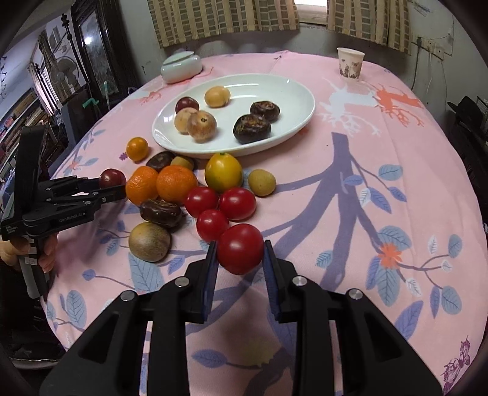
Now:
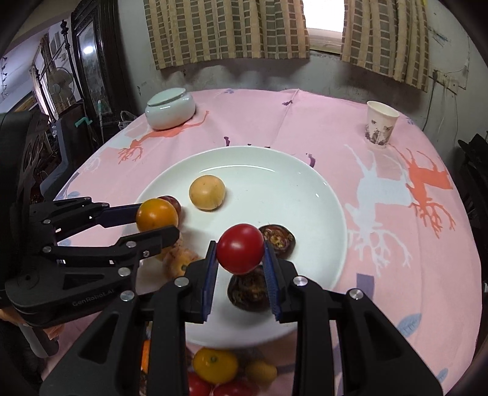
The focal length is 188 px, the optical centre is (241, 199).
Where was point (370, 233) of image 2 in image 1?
[340, 115]
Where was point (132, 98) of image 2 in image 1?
[137, 78]
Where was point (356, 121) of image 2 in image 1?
[335, 67]
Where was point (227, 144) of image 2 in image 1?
hidden
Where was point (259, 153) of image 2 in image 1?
[253, 76]
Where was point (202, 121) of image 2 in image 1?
[209, 73]
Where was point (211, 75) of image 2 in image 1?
[212, 50]
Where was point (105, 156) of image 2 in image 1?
[127, 105]
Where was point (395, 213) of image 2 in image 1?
[362, 109]
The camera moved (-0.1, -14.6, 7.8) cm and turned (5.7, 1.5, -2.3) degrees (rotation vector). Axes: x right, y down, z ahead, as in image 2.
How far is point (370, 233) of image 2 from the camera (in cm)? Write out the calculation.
In image 1: (340, 115)
Lens distortion: too large to triangulate
Depth by eye: about 19.2 cm
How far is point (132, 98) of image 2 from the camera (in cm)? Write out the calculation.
In image 1: (137, 78)
Lens distortion: too large to triangulate
Depth by eye: about 117.3 cm
